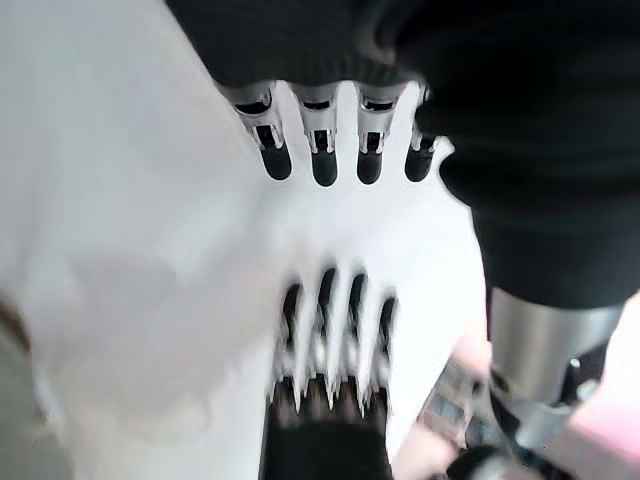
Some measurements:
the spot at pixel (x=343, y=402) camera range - 21 centimeters.
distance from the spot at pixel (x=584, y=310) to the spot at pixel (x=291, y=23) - 8 centimeters.
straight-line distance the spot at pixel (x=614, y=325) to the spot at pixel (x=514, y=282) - 2 centimeters.
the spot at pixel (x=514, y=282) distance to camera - 7 centimeters.
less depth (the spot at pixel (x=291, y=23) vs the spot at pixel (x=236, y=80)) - The spot at pixel (x=291, y=23).
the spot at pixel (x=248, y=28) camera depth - 6 centimeters.
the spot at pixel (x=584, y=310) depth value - 6 centimeters.
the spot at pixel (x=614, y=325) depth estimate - 6 centimeters.
